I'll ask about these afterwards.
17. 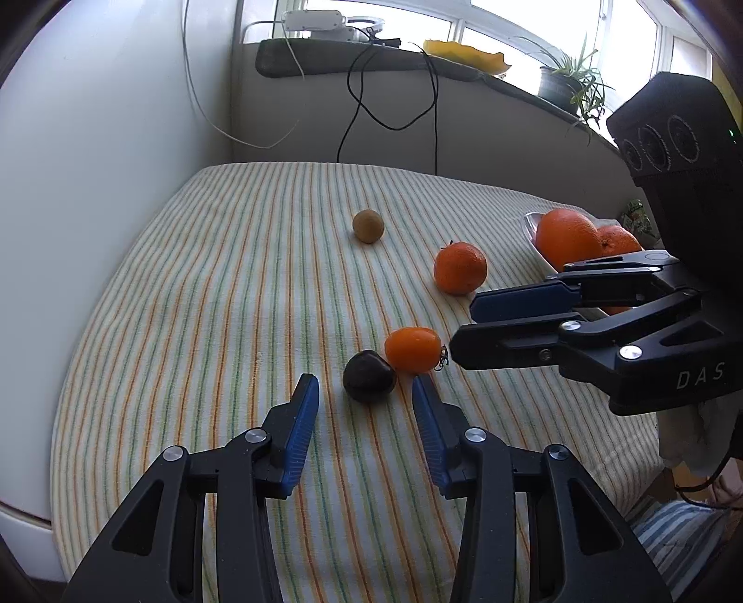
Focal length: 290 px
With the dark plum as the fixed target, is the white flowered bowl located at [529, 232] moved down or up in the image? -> down
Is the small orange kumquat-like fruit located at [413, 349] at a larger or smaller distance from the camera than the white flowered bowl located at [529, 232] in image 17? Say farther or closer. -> closer
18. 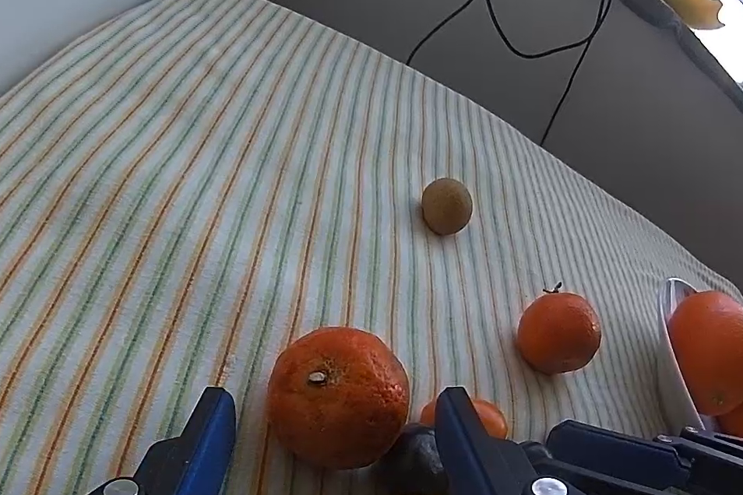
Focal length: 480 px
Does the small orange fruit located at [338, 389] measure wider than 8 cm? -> no
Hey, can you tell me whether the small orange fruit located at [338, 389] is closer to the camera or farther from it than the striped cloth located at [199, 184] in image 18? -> closer
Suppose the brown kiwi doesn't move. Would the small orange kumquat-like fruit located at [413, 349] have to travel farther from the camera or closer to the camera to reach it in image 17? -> farther
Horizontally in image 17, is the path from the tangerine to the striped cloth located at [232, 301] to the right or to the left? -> left
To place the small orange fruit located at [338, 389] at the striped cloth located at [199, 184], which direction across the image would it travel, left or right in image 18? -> left
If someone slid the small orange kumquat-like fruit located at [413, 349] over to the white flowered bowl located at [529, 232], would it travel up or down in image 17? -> up
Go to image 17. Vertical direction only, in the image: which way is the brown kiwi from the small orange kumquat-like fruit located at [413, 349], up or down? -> up
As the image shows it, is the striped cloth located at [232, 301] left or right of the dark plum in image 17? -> left
